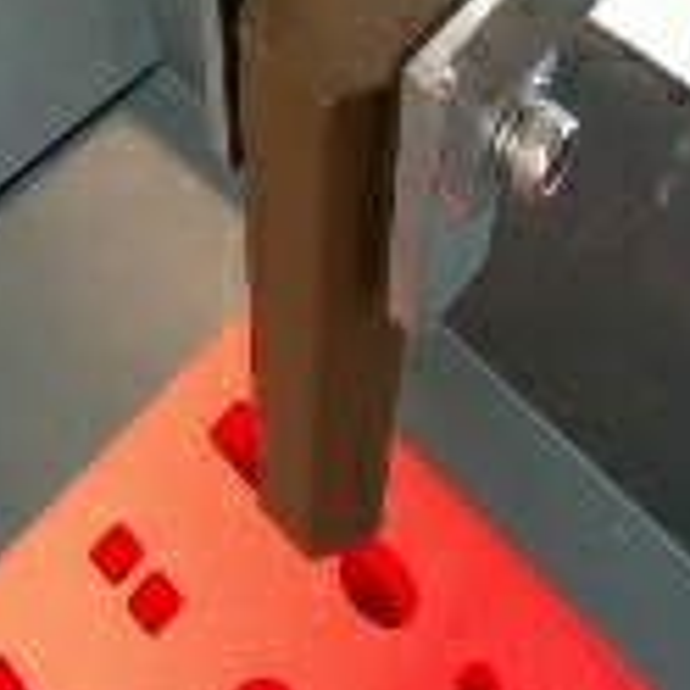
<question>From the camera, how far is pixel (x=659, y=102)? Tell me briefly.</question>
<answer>The camera is separated from pixel (x=659, y=102) by 34.1cm.</answer>
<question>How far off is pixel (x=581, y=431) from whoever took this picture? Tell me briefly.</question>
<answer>Pixel (x=581, y=431) appears at a camera distance of 45.6cm.</answer>
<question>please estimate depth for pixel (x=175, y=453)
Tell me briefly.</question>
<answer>Pixel (x=175, y=453) has a depth from the camera of 39.4cm.</answer>
